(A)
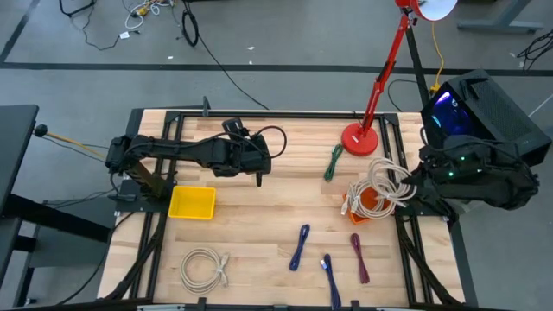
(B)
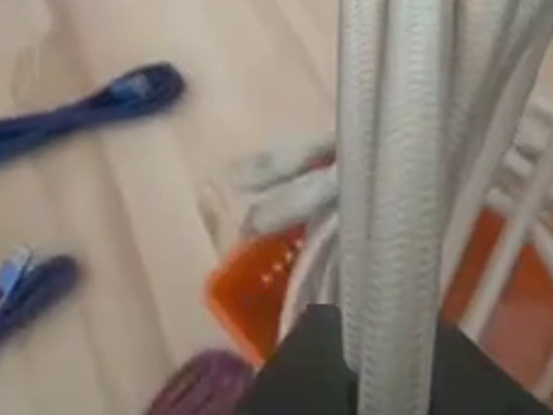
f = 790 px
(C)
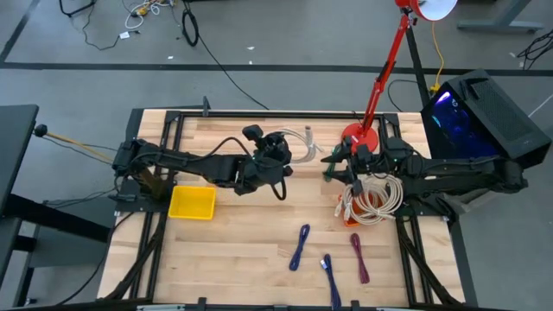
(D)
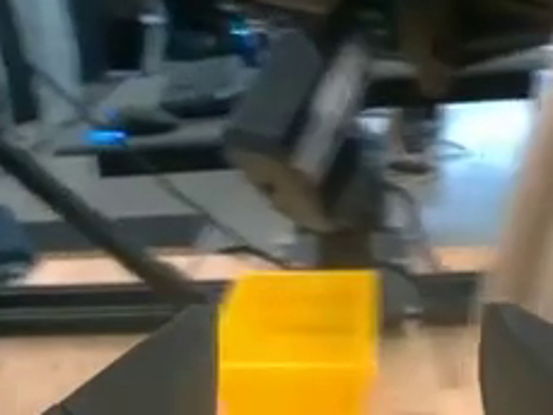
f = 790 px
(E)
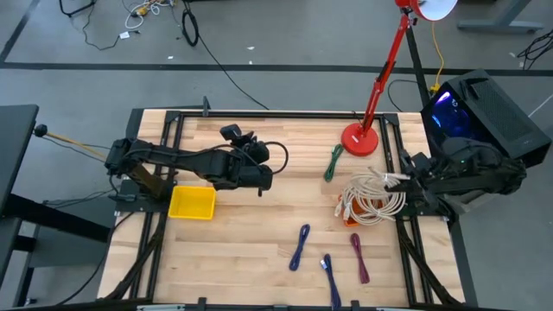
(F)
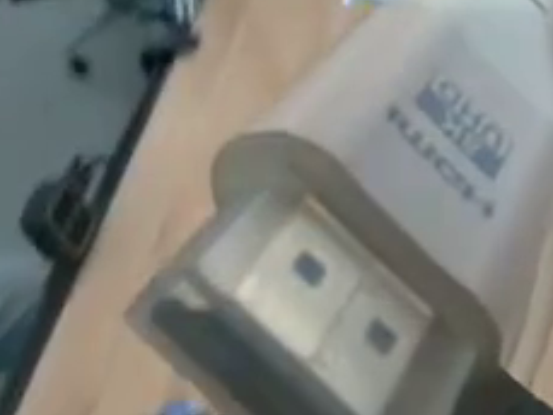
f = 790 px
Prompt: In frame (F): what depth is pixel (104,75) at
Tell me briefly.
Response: 255.6 cm from the camera.

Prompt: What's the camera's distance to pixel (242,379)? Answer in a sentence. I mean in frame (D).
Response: It's roughly 52.3 cm from the lens.

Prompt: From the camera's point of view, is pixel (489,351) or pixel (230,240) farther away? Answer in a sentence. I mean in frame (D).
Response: Pixel (230,240) is the farther one.

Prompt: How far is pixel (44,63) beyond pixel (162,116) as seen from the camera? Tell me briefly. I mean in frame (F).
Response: Around 206.3 cm, I think.

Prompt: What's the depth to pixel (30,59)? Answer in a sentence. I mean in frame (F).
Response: Pixel (30,59) sits about 281.1 cm away.

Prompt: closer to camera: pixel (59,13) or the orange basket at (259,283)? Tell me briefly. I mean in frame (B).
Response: Going with the orange basket at (259,283).

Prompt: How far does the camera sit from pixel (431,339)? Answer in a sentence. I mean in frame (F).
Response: The camera is 7.2 cm from pixel (431,339).

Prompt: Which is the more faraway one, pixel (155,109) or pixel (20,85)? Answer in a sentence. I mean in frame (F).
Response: My answer is pixel (20,85).

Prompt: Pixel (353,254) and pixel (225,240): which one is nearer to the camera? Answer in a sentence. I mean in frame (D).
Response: Pixel (353,254) is closer to the camera.

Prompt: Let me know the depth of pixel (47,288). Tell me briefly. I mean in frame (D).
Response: Roughly 79.4 cm from the viewpoint.

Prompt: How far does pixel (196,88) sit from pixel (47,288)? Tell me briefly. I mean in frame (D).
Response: Somewhere around 61.7 cm.

